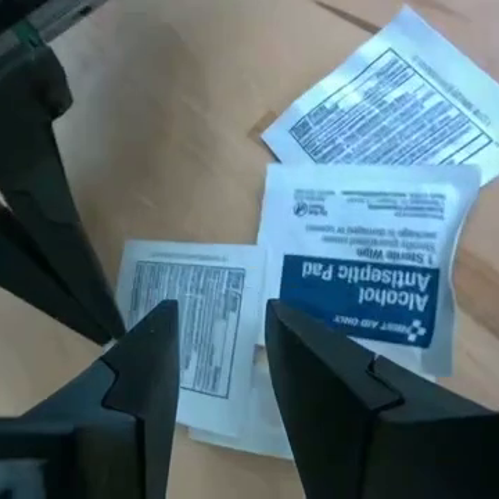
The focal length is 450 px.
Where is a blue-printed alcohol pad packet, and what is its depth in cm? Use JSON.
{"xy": [362, 222], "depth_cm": 11.5}
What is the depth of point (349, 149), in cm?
12.1
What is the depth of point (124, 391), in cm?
6.4
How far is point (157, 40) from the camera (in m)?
0.162
